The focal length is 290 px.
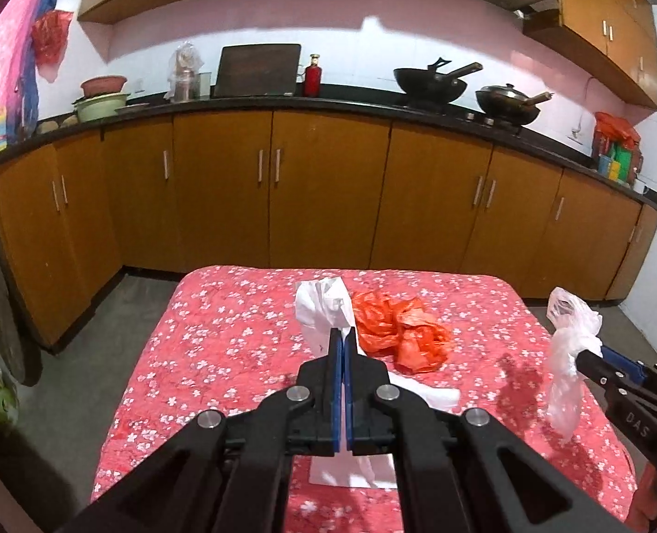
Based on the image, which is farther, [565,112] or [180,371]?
[565,112]

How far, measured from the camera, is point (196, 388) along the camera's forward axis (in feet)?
0.784

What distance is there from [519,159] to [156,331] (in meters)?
1.146

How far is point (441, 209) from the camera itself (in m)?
0.944

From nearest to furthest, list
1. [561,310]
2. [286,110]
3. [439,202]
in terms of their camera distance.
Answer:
[561,310] < [286,110] < [439,202]

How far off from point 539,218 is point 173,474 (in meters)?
1.285

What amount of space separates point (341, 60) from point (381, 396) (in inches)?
58.45

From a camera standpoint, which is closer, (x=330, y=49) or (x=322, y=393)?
(x=322, y=393)

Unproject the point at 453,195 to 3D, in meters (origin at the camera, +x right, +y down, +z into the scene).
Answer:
(0.436, -0.252, 0.913)

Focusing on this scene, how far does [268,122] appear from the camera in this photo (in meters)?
0.810

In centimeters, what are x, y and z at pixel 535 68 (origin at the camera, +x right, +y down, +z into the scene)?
(117.1, -115.0, 100.9)

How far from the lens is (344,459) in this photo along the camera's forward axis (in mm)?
194

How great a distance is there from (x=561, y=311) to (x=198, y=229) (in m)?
1.093

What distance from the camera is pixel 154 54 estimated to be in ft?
3.475

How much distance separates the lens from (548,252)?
1008mm

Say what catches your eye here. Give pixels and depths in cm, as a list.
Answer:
- table (234,316): 33.1 cm
- cabinets (326,186): 91.9 cm

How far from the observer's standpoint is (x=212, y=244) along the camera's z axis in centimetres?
104.1

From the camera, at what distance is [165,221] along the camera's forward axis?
3.254 feet
